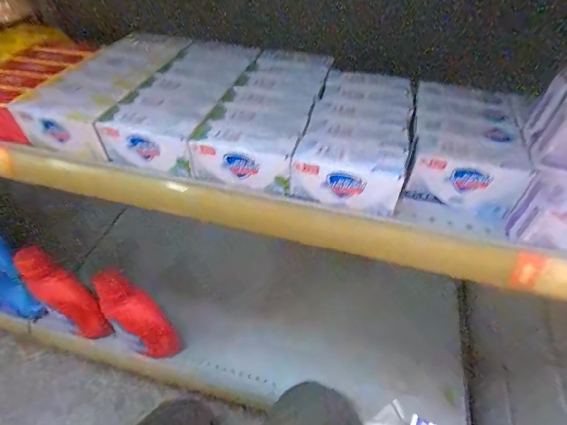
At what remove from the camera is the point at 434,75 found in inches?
15.84

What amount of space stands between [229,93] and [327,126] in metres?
0.120

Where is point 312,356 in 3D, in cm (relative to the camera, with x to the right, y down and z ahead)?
(6.5, 33.0, 79.6)

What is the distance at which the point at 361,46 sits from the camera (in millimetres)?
411

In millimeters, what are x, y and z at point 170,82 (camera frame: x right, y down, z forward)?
(-129, -150, 399)

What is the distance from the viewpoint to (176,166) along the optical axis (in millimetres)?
340

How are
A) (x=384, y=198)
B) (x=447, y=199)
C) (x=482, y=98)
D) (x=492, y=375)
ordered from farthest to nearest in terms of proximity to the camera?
(x=492, y=375)
(x=482, y=98)
(x=447, y=199)
(x=384, y=198)

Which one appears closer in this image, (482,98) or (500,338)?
(482,98)

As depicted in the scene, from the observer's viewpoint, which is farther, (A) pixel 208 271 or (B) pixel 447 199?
(A) pixel 208 271

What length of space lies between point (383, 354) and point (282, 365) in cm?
23.1

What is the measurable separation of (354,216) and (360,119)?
0.332 ft

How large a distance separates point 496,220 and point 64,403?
3.067 feet

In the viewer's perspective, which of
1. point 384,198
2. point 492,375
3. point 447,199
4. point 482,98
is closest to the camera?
point 384,198

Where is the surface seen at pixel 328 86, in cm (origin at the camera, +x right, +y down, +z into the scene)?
(5.0, -14.3, 39.2)

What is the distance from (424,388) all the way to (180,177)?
2.312ft

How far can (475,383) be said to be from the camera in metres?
0.719

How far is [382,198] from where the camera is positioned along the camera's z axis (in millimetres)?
305

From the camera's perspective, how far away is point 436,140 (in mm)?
327

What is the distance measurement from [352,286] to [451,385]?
0.932 ft

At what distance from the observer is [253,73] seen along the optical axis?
0.415 metres

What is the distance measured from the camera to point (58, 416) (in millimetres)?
778

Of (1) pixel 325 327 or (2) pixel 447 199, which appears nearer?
(2) pixel 447 199

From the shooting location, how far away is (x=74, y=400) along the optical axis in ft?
2.587
